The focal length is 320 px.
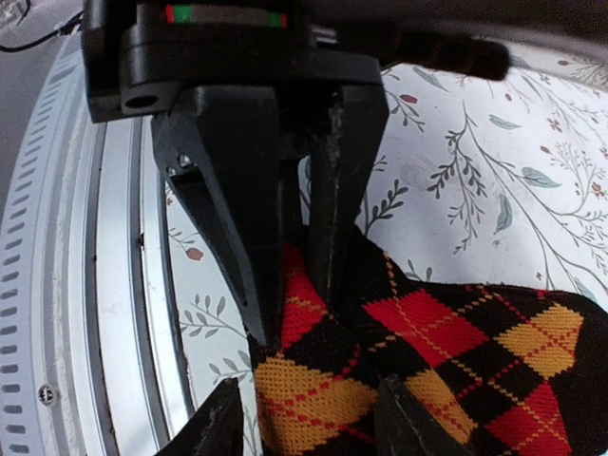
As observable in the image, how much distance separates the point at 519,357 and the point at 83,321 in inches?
7.86

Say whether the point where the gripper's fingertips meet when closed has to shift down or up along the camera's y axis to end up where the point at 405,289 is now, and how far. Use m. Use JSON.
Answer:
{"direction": "up", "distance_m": 0.027}

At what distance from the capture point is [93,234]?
14.9cm

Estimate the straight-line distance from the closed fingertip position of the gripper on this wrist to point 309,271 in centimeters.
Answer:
3.9

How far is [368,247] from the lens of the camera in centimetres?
11.8

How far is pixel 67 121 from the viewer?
0.617 ft

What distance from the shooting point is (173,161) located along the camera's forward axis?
0.098 m

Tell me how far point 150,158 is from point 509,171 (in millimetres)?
210

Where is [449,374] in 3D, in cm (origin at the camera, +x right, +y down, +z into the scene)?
(5.6, 5.8, 10.9)

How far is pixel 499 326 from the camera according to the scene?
0.377 feet

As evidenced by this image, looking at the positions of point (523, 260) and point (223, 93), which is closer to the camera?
point (223, 93)

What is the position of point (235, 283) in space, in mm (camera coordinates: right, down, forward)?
(-23, 19, 102)

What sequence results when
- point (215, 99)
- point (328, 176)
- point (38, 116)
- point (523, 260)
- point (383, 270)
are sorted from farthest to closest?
point (38, 116) → point (523, 260) → point (383, 270) → point (328, 176) → point (215, 99)

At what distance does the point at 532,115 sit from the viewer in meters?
0.186

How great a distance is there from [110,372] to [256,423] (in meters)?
0.070

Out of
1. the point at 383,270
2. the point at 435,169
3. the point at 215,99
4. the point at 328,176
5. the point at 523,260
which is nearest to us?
the point at 215,99

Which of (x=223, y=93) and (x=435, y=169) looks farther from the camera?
(x=435, y=169)

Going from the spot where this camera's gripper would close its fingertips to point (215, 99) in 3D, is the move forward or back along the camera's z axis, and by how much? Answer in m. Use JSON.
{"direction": "back", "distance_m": 0.032}

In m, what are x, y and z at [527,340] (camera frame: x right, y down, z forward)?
(0.095, 0.049, 0.111)

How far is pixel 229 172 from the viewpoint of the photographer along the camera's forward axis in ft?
0.227

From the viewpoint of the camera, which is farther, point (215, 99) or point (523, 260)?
point (523, 260)

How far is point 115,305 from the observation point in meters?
0.133

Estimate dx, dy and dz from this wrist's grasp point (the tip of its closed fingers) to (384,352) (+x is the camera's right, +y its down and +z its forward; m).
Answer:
(0.025, -0.010, 0.008)

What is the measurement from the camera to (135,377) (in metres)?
0.118

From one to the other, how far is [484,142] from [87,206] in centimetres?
23.7

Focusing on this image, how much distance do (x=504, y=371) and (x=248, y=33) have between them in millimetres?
146

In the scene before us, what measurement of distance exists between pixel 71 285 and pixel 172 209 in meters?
0.069
